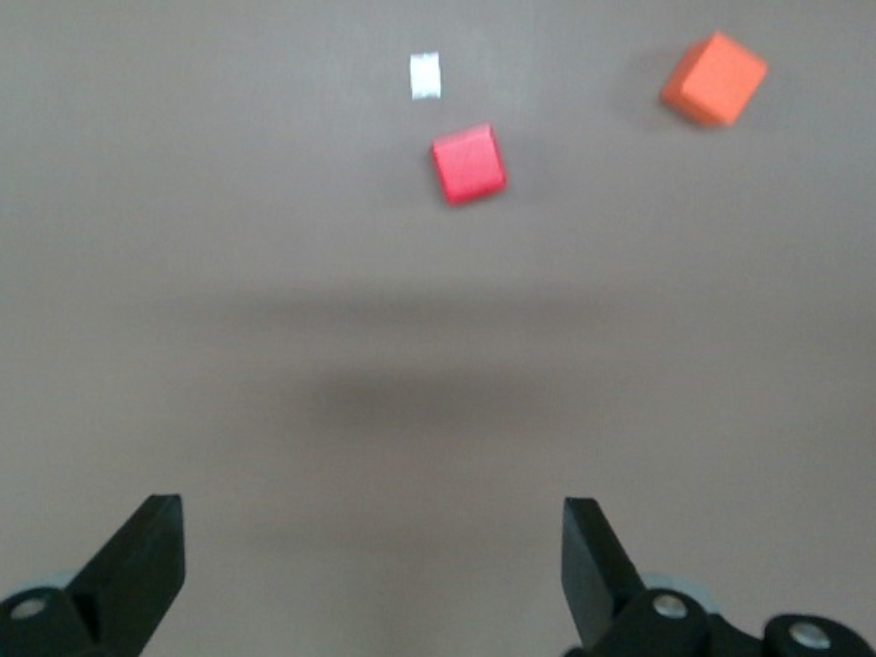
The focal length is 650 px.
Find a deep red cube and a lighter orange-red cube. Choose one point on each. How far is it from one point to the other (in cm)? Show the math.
Deep red cube: pixel (467, 165), depth ~ 50.4 cm
Lighter orange-red cube: pixel (713, 79), depth ~ 48.9 cm
Difference across the image ~ 19.8 cm
Depth difference = 50.4 - 48.9 = 1.5 cm
Straight-line distance = sqrt(difference across the image**2 + depth difference**2) = sqrt(19.8**2 + 1.5**2) = 19.9 cm
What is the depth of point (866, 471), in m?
0.587
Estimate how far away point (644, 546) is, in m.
0.601
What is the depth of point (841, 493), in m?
0.591
